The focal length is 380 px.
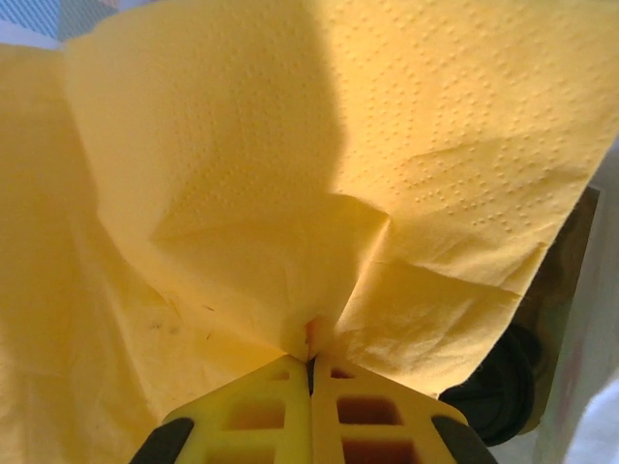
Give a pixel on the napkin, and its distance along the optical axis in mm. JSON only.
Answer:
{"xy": [243, 193], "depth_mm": 88}

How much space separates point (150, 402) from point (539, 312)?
0.994 ft

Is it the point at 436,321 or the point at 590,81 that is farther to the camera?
the point at 436,321

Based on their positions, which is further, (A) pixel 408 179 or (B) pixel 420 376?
(B) pixel 420 376

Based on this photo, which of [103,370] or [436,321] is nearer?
[436,321]

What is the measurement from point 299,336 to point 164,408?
0.064 meters

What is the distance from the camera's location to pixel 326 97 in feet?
0.242

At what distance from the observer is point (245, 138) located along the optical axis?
81 mm

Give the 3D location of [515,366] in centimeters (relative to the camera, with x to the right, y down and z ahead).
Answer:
(12.8, 8.1, 22.9)

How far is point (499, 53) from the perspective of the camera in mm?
67

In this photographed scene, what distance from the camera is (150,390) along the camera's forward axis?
0.125 meters

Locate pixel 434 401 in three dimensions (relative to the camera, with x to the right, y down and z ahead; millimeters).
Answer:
(23, 30, 67)

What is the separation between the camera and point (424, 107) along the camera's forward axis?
72 millimetres

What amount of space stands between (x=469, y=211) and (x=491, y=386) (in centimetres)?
20.3

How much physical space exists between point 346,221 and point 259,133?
29 millimetres

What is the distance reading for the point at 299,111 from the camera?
7.6 centimetres

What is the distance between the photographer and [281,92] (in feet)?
0.244

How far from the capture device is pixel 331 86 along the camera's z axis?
2.85 inches
